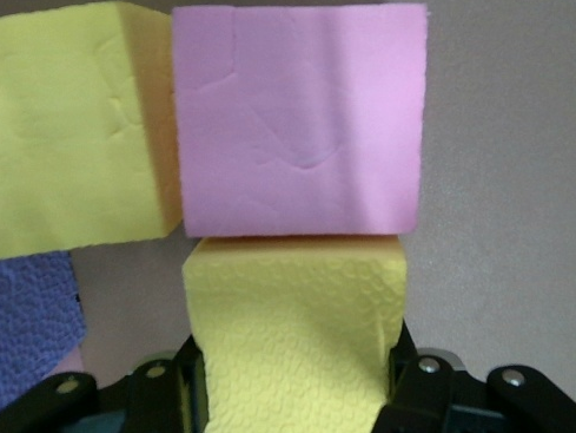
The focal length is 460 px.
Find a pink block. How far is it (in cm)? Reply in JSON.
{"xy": [299, 100], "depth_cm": 11.5}
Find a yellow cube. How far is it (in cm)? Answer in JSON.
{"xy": [66, 142], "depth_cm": 11.4}
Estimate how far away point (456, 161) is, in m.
0.179
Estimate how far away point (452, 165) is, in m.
0.179
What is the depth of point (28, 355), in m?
0.155
